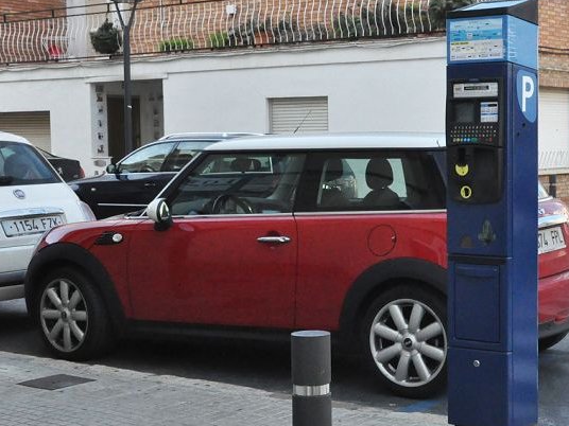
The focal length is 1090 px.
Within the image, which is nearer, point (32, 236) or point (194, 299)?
point (194, 299)

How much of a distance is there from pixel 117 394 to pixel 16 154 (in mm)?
3777

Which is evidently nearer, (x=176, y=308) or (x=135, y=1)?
(x=176, y=308)

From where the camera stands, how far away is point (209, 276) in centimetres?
737

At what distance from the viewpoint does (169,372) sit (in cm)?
772

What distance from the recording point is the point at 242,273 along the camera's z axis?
23.7 feet

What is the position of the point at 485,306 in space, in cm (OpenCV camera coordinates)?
(92, 43, 492)

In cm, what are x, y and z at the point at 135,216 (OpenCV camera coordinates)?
(-108, 3, 798)

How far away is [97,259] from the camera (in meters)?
7.87

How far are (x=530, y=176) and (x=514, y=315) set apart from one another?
0.66m

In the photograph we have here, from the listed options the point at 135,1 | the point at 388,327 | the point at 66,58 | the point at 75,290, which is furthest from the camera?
the point at 66,58

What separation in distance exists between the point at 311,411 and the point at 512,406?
176 centimetres

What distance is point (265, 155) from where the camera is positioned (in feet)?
24.1

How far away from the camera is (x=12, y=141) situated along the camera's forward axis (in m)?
9.83

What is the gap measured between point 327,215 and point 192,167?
115 cm

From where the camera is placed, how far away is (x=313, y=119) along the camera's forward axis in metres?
19.7

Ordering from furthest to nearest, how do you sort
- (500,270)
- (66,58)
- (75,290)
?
(66,58)
(75,290)
(500,270)

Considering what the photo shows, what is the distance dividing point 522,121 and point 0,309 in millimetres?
7109

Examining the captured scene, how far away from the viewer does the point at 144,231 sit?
767 cm

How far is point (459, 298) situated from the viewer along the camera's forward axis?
197 inches

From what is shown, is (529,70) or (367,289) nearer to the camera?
(529,70)

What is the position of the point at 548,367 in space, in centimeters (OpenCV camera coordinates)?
(187, 110, 762)

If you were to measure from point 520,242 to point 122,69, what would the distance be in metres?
17.9
